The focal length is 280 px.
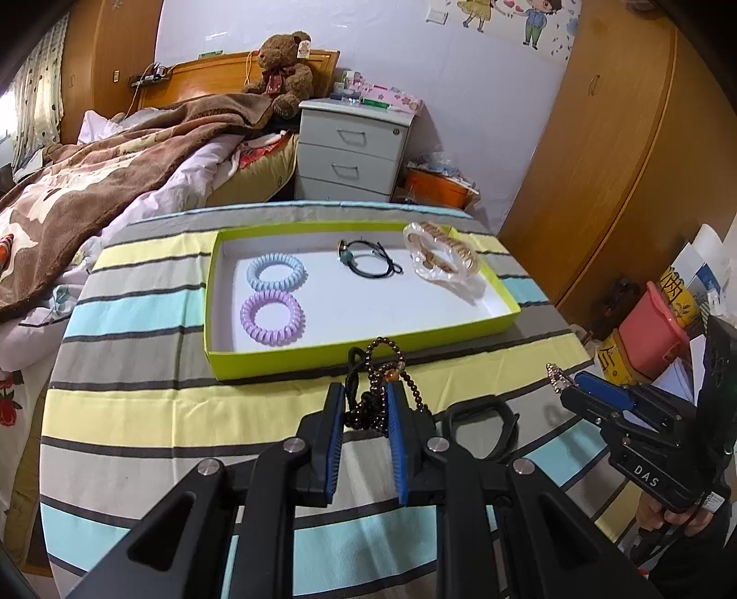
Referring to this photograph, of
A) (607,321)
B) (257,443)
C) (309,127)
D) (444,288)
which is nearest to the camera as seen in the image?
(257,443)

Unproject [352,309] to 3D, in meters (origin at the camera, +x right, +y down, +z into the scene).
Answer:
(-0.011, -0.007, 0.250)

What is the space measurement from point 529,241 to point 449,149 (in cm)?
60.4

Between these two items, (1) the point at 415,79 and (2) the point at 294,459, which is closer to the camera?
(2) the point at 294,459

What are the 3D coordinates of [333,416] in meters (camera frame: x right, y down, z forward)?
(-0.010, 0.034, 0.092)

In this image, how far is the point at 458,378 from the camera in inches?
8.84

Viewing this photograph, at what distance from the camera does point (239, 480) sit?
2.52 inches

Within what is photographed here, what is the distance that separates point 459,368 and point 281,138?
1042mm

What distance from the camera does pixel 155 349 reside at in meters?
0.18

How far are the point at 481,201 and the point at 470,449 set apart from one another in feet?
4.79

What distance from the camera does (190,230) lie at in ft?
0.95

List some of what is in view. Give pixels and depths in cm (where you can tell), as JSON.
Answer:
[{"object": "black cord bracelet", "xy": [371, 261]}, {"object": "nightstand", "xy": [350, 152], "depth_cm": 89.2}, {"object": "bed", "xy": [92, 184]}, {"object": "purple coil band", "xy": [272, 318]}, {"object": "black wristband", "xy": [479, 424], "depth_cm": 19.9}, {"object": "dark bead bracelet", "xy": [385, 369]}]

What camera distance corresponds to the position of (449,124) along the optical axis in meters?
1.09

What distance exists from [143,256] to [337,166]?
857 mm

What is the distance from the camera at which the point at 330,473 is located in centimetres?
7.2

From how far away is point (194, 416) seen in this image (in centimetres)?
15.9

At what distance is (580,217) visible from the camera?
63.9 centimetres

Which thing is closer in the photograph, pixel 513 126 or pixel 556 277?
pixel 556 277
